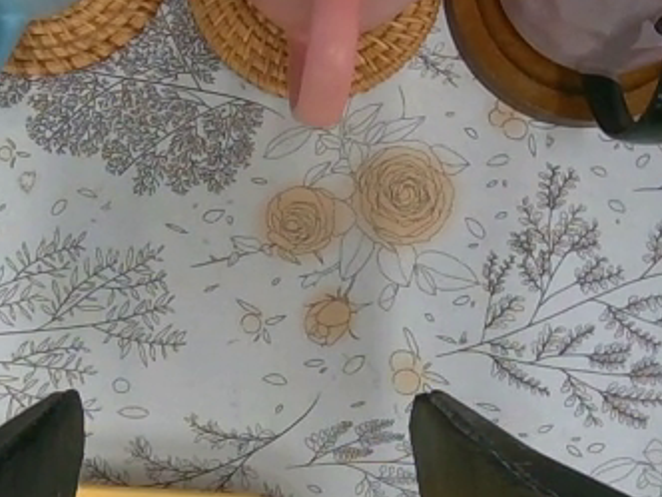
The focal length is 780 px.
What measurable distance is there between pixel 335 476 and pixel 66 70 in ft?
0.610

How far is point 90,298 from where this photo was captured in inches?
11.48

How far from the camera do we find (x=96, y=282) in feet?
0.960

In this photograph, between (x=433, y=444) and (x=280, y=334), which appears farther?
(x=280, y=334)

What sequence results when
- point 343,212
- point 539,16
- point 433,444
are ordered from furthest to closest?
point 343,212 > point 539,16 > point 433,444

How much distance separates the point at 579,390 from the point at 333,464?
10.0 centimetres

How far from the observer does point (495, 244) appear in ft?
1.023

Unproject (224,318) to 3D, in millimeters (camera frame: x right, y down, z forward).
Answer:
(-41, 27, 297)

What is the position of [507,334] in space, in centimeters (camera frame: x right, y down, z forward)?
(6.8, 3.4, 30.9)

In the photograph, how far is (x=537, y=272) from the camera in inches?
12.31

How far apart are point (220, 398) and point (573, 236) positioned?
5.93 inches

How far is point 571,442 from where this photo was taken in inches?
12.13

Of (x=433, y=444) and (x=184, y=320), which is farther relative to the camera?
(x=184, y=320)

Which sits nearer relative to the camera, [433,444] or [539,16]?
[433,444]

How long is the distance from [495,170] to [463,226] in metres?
0.025

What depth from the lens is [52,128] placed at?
29.6 cm

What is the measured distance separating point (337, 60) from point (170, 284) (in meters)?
0.122

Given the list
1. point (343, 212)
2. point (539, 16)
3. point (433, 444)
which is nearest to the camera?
point (433, 444)

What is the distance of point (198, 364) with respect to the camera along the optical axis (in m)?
0.294

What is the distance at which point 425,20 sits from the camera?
0.311m

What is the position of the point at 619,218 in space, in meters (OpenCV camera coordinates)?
(0.111, -0.011, 0.319)

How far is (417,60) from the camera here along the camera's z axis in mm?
315

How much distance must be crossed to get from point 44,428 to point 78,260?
0.184 m
